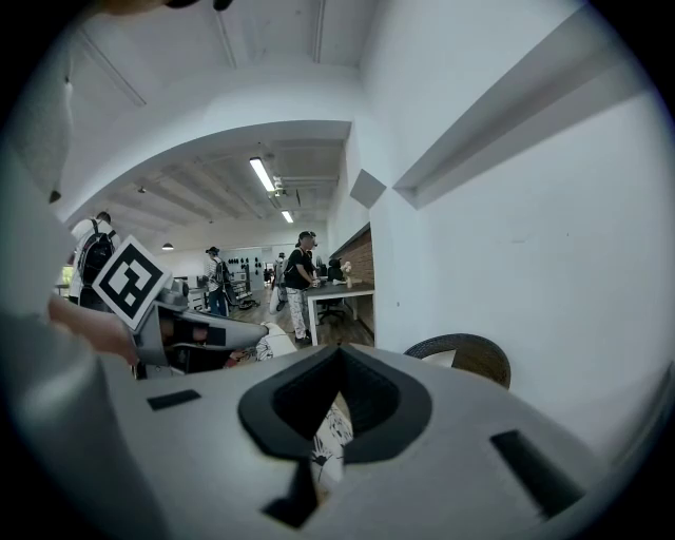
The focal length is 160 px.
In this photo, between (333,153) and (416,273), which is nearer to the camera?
(416,273)

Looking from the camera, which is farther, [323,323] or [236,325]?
[323,323]

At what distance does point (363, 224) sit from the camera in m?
1.74

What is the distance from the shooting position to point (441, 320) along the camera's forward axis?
2.526 feet

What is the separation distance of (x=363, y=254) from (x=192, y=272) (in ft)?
18.68

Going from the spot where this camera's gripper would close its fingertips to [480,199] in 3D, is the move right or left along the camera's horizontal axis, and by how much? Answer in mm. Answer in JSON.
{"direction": "right", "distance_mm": 578}

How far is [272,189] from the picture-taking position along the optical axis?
3.29 meters

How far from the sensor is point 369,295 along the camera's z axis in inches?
83.22

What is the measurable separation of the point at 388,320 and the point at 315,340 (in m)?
0.94

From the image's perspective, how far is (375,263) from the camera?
1.29m

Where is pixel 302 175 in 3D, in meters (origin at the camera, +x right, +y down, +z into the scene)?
(-0.843, -2.049, 3.285)

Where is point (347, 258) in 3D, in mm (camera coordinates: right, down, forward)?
(178, -152, 3465)

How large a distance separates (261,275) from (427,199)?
5078mm

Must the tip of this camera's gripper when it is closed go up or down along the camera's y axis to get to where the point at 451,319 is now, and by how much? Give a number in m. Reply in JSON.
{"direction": "down", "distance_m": 0.219}

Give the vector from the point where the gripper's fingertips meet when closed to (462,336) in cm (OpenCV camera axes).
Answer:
(57.2, 27.4, 48.3)

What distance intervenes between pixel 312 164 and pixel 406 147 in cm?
277.8

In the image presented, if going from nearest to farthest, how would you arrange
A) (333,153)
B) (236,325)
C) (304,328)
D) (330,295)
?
(236,325), (330,295), (304,328), (333,153)

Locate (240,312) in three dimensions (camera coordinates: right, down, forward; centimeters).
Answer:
(-258.4, 123.4, 371.4)

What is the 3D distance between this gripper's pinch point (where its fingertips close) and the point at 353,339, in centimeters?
224.6

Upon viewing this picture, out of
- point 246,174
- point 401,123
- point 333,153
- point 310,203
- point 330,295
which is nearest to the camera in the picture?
point 401,123

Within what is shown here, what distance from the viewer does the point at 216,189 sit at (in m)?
3.46

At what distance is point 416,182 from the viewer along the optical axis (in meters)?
0.86

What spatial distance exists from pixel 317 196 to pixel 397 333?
4.33m

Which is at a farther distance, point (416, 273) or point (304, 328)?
point (304, 328)

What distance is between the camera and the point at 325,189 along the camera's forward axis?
12.966ft

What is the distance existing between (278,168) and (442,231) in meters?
3.37

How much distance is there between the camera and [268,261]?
16.238ft
